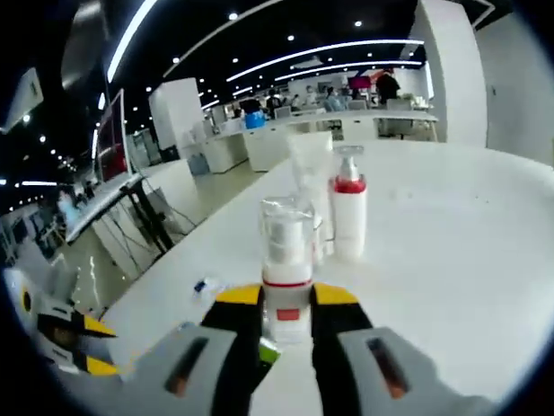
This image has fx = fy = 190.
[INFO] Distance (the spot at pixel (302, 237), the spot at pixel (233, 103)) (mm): 5963
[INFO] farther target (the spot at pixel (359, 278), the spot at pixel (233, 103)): spot at pixel (233, 103)
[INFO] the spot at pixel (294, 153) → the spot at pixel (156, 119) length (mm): 5081
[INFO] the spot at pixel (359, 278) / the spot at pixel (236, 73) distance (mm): 5995
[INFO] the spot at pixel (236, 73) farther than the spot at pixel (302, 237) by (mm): 4336
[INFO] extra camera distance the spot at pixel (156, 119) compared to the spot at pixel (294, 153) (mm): 3418
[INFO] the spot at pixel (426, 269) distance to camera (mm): 192
